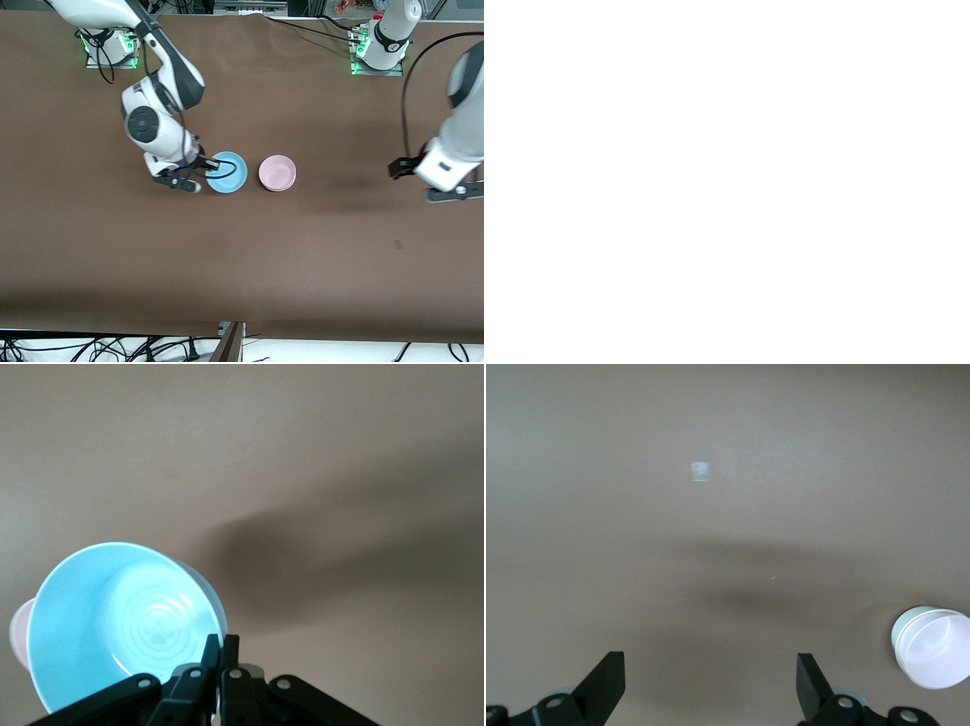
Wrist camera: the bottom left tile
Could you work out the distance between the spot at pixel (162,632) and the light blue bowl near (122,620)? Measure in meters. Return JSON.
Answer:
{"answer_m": 0.03}
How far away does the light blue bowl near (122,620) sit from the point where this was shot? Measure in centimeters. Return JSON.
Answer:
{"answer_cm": 20}
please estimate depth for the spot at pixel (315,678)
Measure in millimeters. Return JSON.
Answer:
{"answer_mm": 313}
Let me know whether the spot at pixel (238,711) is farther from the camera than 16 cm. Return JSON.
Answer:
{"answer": false}
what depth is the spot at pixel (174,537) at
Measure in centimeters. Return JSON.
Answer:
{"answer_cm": 29}
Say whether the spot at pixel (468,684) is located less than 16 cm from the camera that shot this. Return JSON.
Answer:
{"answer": false}
